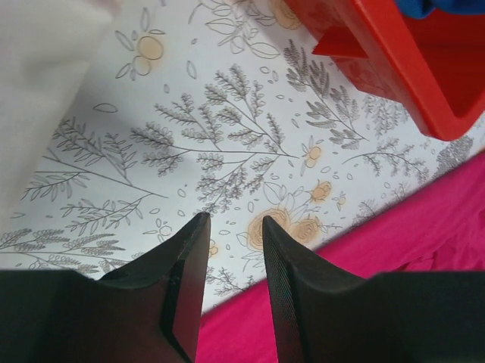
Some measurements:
- Which side would I find the cloth near (433, 231) on relative to my fingers, left or right?
- Right
- Distance from the jaw tips to the cloth near (433, 231) along the approach axis (meters)?
- About 0.094 m
